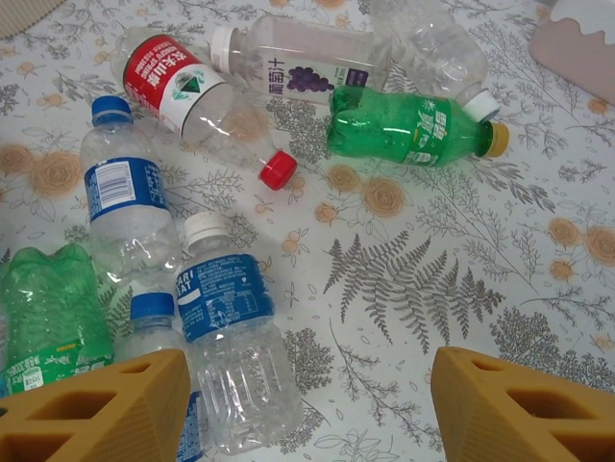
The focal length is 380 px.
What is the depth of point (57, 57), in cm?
36.8
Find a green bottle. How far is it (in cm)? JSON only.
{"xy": [410, 129], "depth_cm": 31.0}
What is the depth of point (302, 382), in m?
0.293
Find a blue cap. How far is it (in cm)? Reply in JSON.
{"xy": [110, 108], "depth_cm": 30.7}
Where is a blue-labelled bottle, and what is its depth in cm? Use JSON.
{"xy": [240, 360], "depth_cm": 24.8}
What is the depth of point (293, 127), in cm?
36.6
